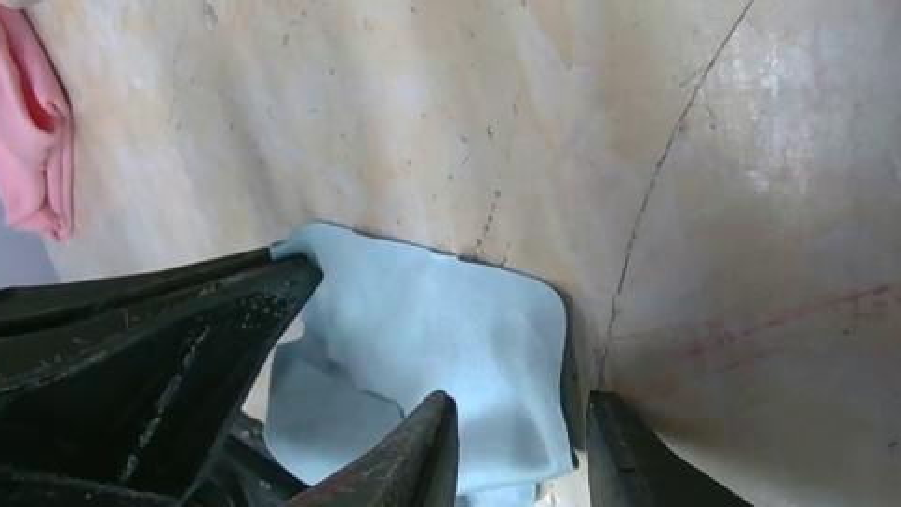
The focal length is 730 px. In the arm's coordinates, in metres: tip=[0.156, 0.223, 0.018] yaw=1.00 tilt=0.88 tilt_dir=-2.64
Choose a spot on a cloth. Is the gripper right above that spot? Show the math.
Cloth: at (10, 101)
Where the gripper would land: (559, 385)
Gap right in the image ≈ -0.375 m
Gap up in the image ≈ -0.001 m
Image right, in the arm's axes = (cos(yaw), sin(yaw)) = (cos(1.00), sin(1.00)) = (0.540, 0.841)
Image up, in the arm's axes = (-sin(yaw), cos(yaw)) = (-0.841, 0.540)
Move = gap right × image right + gap up × image up = -0.375 × (0.540, 0.841) + (-0.001) × (-0.841, 0.540) = (-0.202, -0.316) m
New position = tip + move = (0.156, 0.223) + (-0.202, -0.316) = (-0.046, -0.093) m
Length of the move = √((-0.202)² + (-0.316)²) = 0.375 m
Lined up (within 0.02 m)? 0.375 ≥ 0.02, so no
